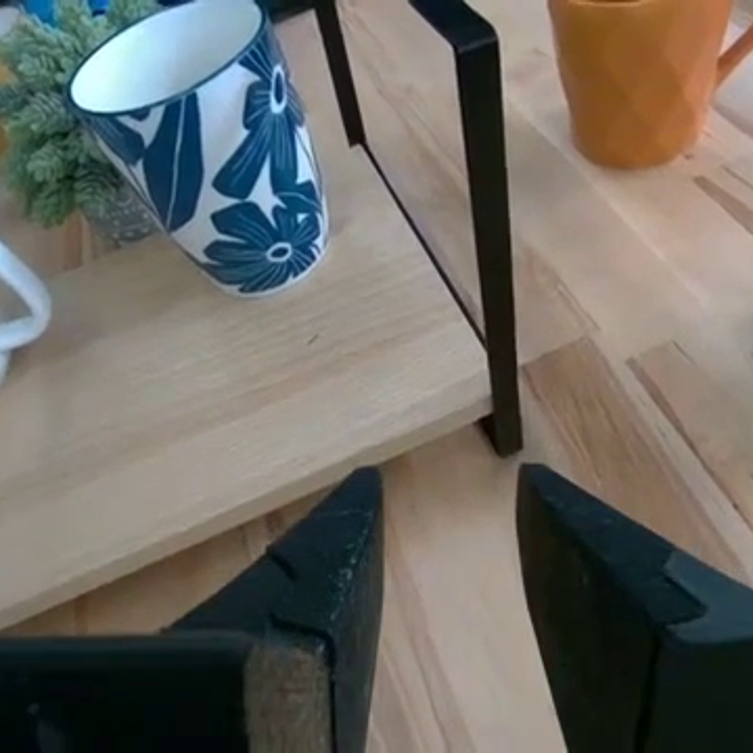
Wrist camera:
(1) If this photo were flipped vertically, would the orange mug near x=643, y=65 appear on the right or left side of the gripper?
Solution: Right.
(2) If I flick the orange mug near x=643, y=65 sideways toward whichever left-or-right border of the image is farthest, does it go right or left?
Solution: Left.
